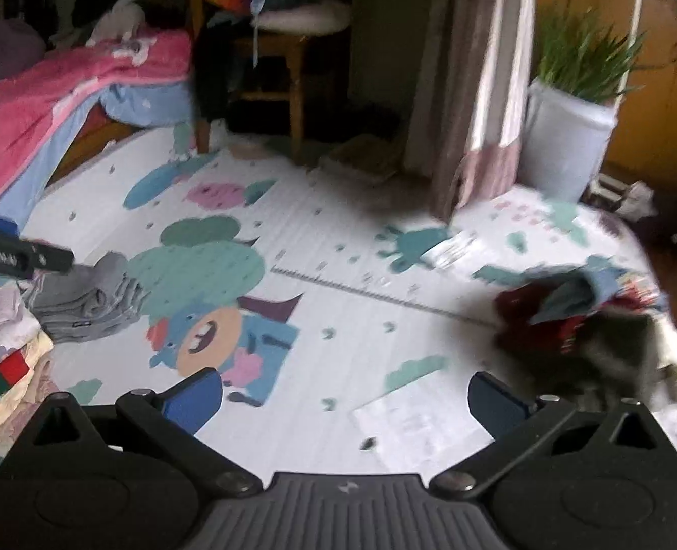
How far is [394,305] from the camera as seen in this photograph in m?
0.730

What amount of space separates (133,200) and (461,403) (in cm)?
101.4

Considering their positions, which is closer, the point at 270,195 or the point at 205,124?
the point at 270,195

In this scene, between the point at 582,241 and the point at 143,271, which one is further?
the point at 582,241

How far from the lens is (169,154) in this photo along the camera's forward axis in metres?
1.134

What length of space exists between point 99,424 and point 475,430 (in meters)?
0.575

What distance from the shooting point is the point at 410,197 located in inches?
41.22

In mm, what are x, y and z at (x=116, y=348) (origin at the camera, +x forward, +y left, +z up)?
(616, 423, -139)

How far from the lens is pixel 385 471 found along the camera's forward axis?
484 millimetres

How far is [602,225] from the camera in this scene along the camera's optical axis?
102.8cm

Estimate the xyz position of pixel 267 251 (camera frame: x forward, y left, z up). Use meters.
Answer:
(0.845, 0.162, 0.054)

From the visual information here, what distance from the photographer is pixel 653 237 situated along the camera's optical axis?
1.000 meters

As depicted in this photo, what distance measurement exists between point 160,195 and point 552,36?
1.425m

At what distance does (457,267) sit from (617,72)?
38.24 inches

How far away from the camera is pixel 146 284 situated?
75.2cm

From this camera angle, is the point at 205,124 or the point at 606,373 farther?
the point at 205,124

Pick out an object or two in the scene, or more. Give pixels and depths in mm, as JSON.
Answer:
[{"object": "potted plant", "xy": [572, 109], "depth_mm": 910}, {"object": "wooden chair", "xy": [296, 94], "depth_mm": 1024}, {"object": "folded grey garment", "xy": [93, 300], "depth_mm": 585}, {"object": "pink blanket", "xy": [62, 95], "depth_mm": 618}, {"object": "curtain", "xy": [476, 95], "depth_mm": 628}]

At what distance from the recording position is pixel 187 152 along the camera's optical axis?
1.220m
